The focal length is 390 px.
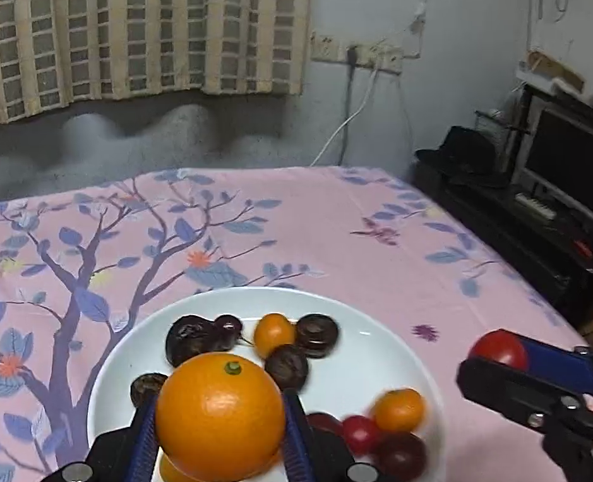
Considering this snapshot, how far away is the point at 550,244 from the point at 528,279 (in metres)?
0.120

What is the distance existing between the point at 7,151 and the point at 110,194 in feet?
1.744

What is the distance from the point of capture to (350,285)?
430 mm

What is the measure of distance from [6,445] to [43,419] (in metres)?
0.037

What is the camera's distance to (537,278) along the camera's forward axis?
0.924 m

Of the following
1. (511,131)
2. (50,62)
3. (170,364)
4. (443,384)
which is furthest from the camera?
(511,131)

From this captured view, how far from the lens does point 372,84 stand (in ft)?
3.839

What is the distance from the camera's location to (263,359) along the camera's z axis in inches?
12.07

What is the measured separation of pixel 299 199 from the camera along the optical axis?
1.946 feet

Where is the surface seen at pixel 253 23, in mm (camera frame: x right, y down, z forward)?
(-76, -532, 837)

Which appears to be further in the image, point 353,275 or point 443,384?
point 353,275

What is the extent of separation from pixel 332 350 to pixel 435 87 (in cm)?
124.6

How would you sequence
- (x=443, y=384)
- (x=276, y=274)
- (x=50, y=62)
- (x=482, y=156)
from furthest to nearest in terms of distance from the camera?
(x=482, y=156), (x=50, y=62), (x=276, y=274), (x=443, y=384)

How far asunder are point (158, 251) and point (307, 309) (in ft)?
0.601

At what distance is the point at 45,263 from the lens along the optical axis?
0.366 m

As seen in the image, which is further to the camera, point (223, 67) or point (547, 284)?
point (547, 284)

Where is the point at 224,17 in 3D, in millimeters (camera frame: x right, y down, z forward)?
(-129, -496, 743)

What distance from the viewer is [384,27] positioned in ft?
3.593

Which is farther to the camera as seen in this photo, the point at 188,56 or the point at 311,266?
the point at 188,56

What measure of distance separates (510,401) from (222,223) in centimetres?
42.6

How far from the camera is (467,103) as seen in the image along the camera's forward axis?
52.72 inches

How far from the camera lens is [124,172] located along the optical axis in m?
0.956

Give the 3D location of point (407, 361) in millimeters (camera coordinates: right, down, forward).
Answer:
(96, 96, 307)
